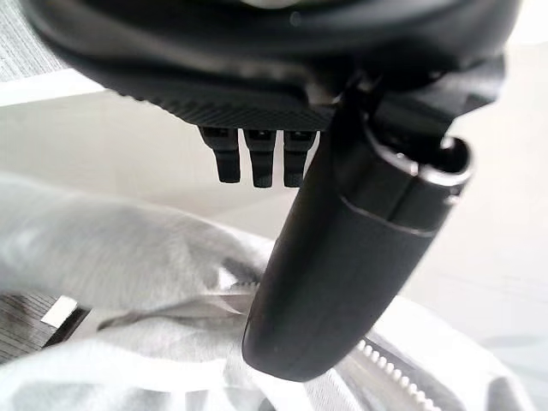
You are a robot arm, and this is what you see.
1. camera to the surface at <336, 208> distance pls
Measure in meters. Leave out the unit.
0.061
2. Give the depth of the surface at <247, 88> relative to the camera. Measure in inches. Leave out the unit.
1.9
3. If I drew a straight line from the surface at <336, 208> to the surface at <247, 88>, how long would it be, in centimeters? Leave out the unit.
3.2
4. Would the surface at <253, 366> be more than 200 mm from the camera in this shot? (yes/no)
No.
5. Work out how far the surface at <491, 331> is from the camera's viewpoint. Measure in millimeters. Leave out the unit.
165
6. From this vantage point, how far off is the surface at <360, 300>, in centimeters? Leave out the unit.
6.5
